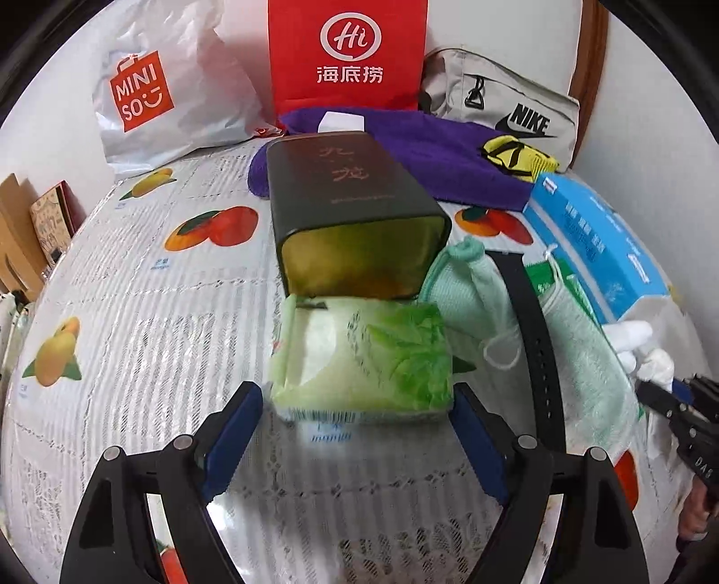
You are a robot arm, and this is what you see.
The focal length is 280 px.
With columns numbered from the right edge, is the column shift that would bring the grey Nike bag at (468,88) to the centre positive or negative?
Positive.
Which side edge of the image, right or left, would the grey Nike bag at (468,88) reach if pushed sideways along the longest route out?
Left.
